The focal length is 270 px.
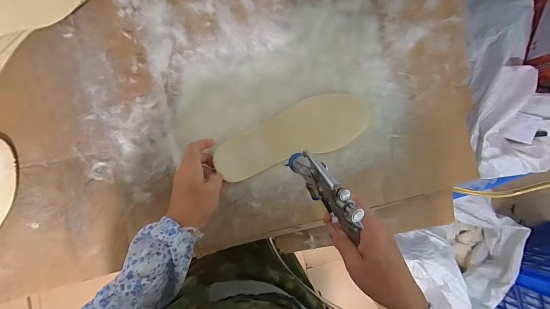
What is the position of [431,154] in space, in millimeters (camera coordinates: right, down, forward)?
(292, 0, 501)

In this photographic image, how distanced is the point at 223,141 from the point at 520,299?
130.4 cm

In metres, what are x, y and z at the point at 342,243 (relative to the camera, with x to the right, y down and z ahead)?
(0.076, 0.102, 0.306)

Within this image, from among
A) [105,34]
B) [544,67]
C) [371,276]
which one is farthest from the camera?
[544,67]

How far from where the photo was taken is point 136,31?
455 millimetres

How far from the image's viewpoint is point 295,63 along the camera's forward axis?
0.463 metres

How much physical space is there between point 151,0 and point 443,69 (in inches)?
20.52

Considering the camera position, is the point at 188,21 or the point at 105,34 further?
the point at 105,34

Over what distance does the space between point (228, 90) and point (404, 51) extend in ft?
1.098

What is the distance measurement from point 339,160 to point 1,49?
550 mm

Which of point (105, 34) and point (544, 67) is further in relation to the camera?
point (544, 67)

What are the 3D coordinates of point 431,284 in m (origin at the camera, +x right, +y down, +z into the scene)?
(0.546, 0.454, 0.938)

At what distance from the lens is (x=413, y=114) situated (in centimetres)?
49.8

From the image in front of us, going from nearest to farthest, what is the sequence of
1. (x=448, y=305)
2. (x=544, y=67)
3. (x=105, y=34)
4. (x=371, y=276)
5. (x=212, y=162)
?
(x=371, y=276), (x=212, y=162), (x=105, y=34), (x=544, y=67), (x=448, y=305)

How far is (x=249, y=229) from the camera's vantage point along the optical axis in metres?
0.436

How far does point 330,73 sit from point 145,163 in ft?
1.136

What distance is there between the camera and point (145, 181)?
0.439 meters

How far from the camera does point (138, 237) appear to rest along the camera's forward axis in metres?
0.327

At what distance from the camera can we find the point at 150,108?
1.467ft

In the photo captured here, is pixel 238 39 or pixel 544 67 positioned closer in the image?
pixel 238 39

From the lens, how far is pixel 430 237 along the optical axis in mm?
965

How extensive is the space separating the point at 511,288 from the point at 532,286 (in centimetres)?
6.5

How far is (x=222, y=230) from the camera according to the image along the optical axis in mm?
427
